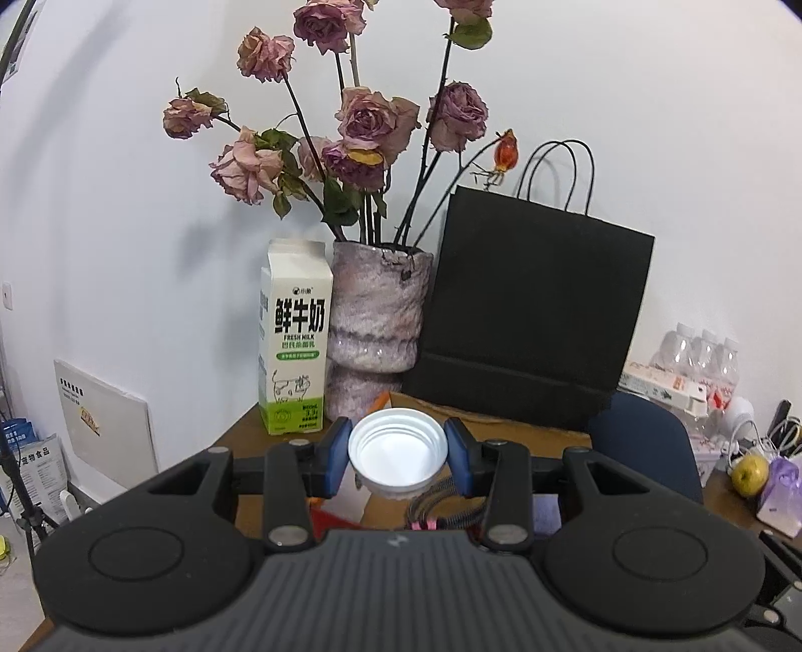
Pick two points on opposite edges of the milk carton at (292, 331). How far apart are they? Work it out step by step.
Real size: about 23.6 cm
Edges: (285, 433), (299, 239)
Size in the image = sqrt((299 - 285)^2 + (433 - 239)^2) = 195 px
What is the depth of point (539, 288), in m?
0.409
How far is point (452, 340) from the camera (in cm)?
44.0
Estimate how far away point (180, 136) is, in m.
0.359
